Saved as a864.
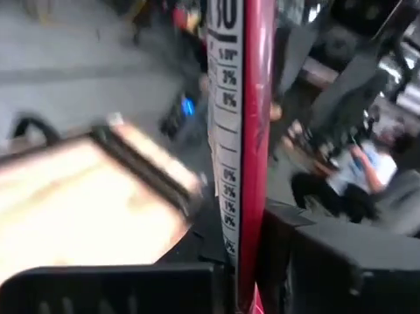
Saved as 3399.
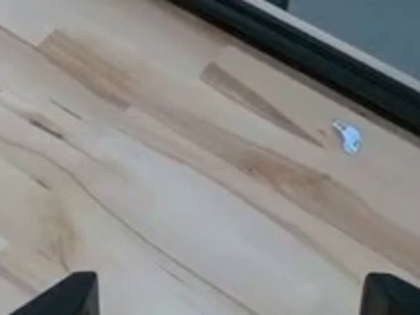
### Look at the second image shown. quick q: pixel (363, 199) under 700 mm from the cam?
Yes.

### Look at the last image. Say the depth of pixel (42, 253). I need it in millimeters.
Approximately 409 mm.

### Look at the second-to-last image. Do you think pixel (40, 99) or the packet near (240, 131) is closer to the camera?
That's the packet near (240, 131).

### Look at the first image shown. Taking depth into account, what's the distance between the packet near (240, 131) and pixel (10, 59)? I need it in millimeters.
2770 mm or so.

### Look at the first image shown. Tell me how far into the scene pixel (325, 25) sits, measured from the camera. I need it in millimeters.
Depth: 224 mm.

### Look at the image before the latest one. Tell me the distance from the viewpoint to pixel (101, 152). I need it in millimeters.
The camera is 725 mm from pixel (101, 152).

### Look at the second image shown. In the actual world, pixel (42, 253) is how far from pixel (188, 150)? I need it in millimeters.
Close to 122 mm.

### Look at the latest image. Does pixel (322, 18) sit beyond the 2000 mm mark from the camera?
No.

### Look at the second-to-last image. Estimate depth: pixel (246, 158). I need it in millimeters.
Roughly 64 mm.

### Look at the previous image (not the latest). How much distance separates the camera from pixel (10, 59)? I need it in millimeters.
The camera is 2208 mm from pixel (10, 59).

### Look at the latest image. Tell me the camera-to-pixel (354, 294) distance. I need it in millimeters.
Somewhere near 406 mm.

